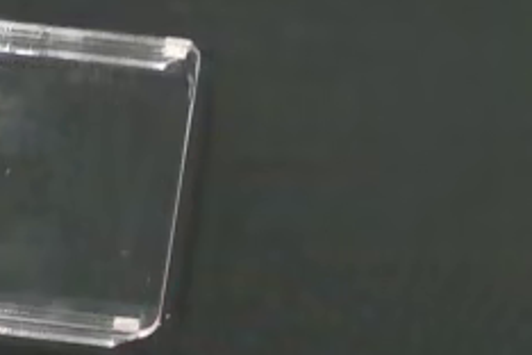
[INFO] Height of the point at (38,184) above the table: 0.0 centimetres
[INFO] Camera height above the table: 34.4 centimetres
